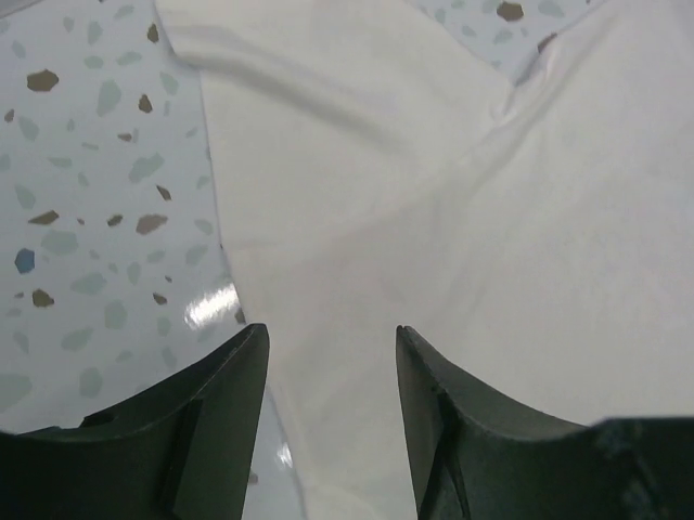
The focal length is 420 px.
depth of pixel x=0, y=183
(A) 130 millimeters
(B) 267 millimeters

B

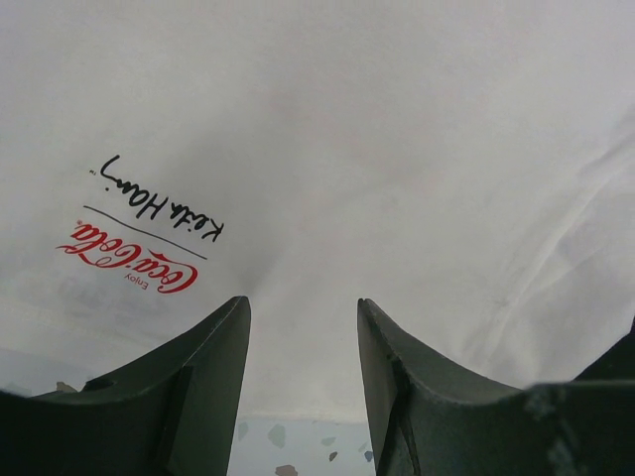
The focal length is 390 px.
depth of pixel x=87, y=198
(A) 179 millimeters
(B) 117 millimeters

A

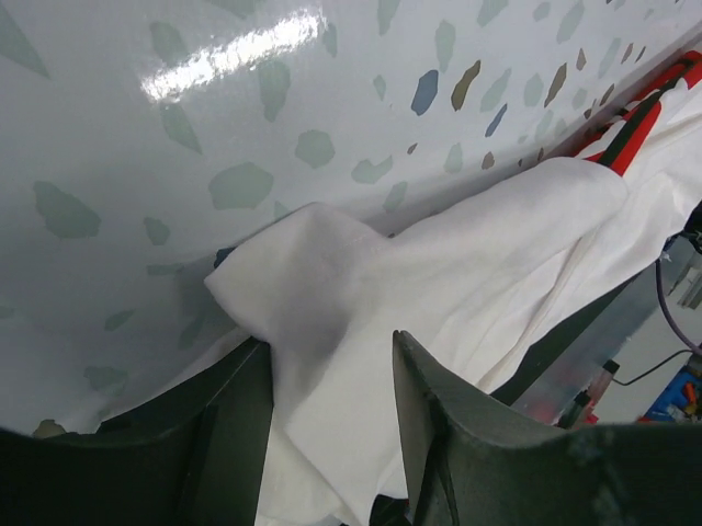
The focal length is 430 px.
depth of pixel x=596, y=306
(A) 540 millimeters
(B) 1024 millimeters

A

